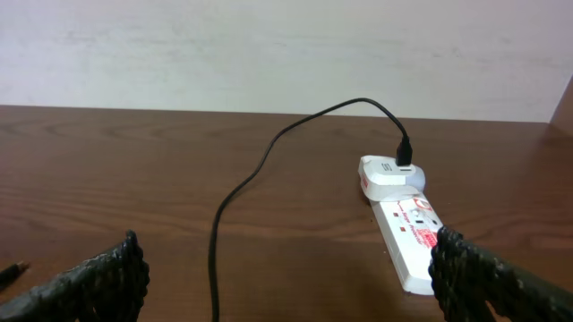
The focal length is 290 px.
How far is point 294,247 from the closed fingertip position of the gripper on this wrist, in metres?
0.227

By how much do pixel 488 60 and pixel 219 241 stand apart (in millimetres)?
595

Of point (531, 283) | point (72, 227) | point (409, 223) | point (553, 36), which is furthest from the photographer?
point (553, 36)

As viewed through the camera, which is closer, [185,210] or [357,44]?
[185,210]

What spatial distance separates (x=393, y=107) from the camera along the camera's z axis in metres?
0.611

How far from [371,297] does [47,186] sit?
1.431ft

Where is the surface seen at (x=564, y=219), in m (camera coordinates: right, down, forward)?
(0.349, 0.075, 0.358)

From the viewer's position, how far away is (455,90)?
0.589 metres

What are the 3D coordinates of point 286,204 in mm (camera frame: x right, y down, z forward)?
(3, 58, 374)

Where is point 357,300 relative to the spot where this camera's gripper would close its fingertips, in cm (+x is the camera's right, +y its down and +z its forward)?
(6.7, 9.3, 16.7)

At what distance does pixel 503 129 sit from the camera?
22.84 inches

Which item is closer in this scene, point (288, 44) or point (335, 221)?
point (335, 221)

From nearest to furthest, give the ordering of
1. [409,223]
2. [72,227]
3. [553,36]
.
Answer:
[409,223] → [72,227] → [553,36]

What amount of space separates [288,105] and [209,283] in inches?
16.48

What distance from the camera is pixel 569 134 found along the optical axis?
22.21 inches

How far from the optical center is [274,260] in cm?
29.8

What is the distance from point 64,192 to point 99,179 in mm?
44

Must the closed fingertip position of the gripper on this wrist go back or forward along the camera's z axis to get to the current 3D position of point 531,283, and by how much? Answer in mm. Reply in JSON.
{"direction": "back", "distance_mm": 34}

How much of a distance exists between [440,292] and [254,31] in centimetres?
54.2

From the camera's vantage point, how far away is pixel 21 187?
0.394 meters

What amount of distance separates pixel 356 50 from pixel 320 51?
0.070 meters

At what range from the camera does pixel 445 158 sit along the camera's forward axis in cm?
47.7

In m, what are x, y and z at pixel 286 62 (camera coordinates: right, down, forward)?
(0.006, -0.191, 0.567)

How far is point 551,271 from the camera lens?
0.292 metres

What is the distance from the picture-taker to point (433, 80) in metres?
0.579

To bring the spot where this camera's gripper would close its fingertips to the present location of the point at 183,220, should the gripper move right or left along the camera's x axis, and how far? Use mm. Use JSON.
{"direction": "left", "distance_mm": 120}

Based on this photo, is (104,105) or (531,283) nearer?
(531,283)
